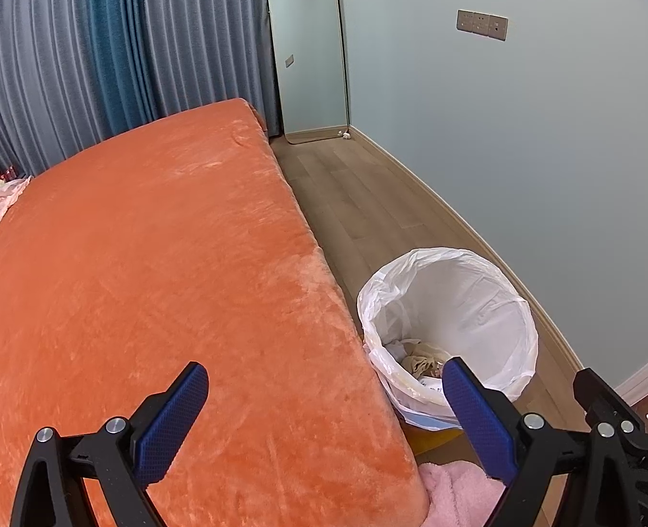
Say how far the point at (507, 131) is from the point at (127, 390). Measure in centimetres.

124.3

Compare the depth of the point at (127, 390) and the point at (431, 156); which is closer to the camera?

point at (127, 390)

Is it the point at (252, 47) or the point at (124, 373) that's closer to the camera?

point at (124, 373)

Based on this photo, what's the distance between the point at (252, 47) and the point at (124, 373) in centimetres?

194.7

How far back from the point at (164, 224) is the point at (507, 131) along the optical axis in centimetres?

26.4

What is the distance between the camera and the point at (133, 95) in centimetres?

139.1

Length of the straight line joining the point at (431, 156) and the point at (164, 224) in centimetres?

122.2

